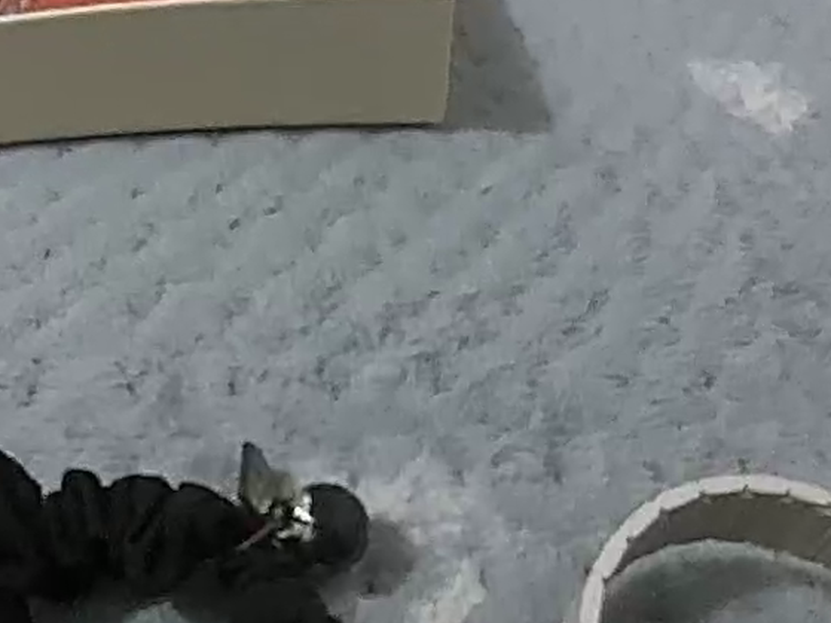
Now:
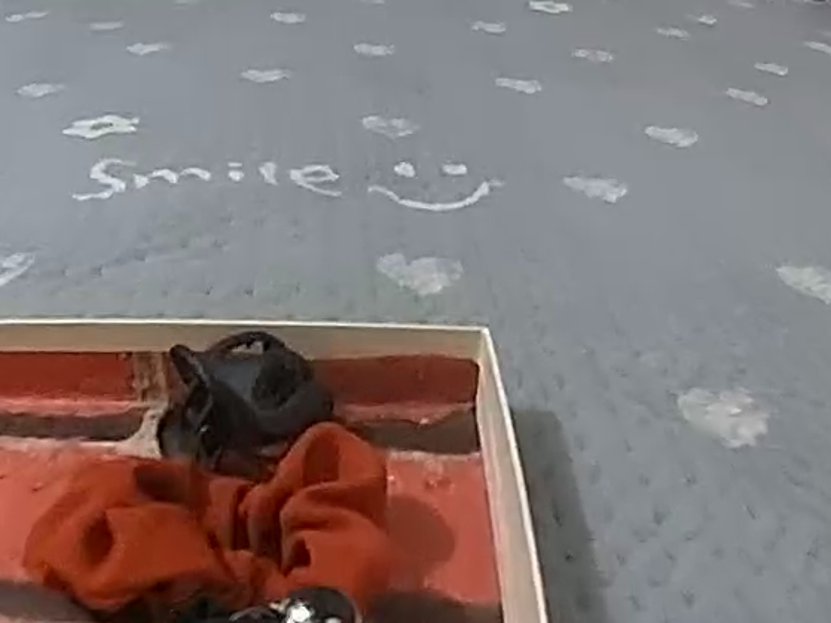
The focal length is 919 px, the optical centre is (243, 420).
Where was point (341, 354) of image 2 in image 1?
out of view
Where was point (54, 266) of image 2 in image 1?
out of view
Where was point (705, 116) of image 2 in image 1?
out of view
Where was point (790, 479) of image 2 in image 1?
out of view
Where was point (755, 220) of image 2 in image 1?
out of view
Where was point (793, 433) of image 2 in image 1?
out of view
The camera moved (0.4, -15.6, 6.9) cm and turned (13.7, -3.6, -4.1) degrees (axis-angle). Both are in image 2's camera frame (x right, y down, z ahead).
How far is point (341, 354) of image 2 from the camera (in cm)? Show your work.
Same point in image 1: out of view, so can't triangulate
Estimated depth ≈ 31.7 cm
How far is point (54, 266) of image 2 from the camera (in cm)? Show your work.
Same point in image 1: out of view, so can't triangulate
Estimated depth ≈ 44.0 cm
